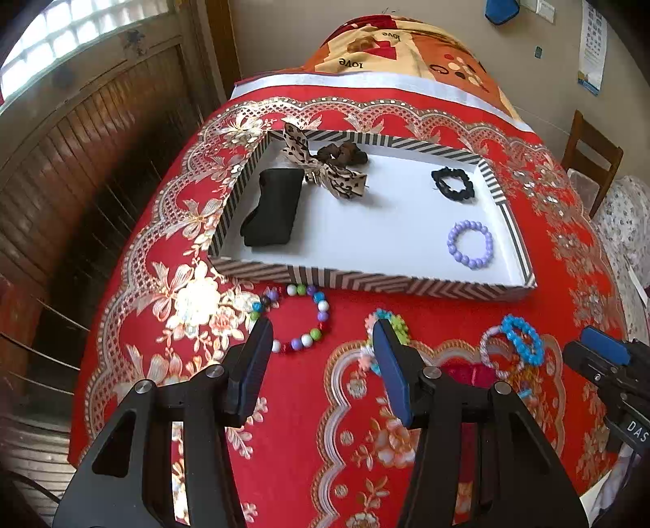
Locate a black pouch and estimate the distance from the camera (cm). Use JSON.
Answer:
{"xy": [274, 210], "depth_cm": 24.4}

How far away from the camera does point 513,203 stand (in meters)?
0.30

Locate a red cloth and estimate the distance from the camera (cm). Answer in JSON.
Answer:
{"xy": [298, 420], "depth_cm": 17.5}

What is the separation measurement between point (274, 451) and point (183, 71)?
2.540ft

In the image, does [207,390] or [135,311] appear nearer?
[207,390]

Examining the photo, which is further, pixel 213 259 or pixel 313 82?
pixel 313 82

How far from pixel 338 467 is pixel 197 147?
49.6cm

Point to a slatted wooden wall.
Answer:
[81, 162]

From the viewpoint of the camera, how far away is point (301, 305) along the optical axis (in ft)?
0.75

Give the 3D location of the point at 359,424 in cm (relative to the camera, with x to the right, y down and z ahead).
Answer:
(3.0, 12.7, 17.2)

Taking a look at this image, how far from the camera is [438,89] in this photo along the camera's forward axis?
0.38 metres

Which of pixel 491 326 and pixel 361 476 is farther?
pixel 491 326

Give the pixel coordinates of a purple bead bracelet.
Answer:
(470, 244)

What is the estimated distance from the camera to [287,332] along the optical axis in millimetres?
214

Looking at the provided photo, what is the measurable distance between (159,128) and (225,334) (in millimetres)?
526

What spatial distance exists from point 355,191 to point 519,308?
23.3cm

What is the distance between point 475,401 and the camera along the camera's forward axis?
63 millimetres

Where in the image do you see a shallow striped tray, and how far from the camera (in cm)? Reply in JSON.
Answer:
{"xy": [365, 282], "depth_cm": 20.9}

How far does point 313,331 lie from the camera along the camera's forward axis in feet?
0.68

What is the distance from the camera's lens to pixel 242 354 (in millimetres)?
89

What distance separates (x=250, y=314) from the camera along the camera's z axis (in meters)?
0.22

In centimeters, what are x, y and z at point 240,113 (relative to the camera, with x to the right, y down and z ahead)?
(-15.6, -29.2, 39.8)

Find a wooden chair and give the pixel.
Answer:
[593,159]
